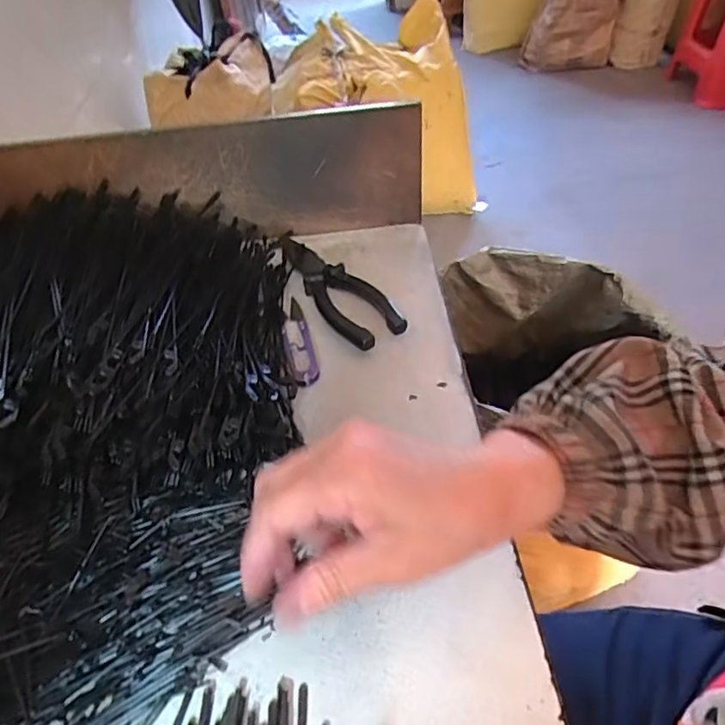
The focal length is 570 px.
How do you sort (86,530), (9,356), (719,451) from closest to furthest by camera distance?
(719,451)
(86,530)
(9,356)

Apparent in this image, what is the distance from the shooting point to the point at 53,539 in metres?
0.325

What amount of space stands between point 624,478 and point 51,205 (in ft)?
1.622

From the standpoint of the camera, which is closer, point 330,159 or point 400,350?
point 400,350

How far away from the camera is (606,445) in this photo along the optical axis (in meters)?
0.254

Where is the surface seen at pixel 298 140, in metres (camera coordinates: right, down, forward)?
(-0.057, -0.196, 0.502)

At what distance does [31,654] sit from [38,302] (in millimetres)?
230

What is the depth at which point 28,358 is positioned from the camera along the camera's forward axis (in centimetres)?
36.1

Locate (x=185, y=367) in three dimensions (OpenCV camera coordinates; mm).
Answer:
(-119, 3, 381)

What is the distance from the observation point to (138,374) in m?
0.354

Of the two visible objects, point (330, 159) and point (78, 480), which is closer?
point (78, 480)

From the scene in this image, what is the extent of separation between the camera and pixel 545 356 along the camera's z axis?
1.015 metres

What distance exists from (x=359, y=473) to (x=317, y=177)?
36.2cm

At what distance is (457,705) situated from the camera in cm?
26.7

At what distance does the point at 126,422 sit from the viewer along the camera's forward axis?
13.42 inches

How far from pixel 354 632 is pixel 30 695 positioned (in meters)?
0.160

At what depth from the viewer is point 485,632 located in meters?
0.287

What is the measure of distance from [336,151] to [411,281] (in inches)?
5.38

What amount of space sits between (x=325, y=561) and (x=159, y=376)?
6.68 inches

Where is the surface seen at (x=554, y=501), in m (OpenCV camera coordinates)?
(0.085, 0.062, 0.252)

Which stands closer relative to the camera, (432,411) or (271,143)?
(432,411)

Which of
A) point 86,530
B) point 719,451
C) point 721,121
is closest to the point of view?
point 719,451

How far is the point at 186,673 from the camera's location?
28.2 cm
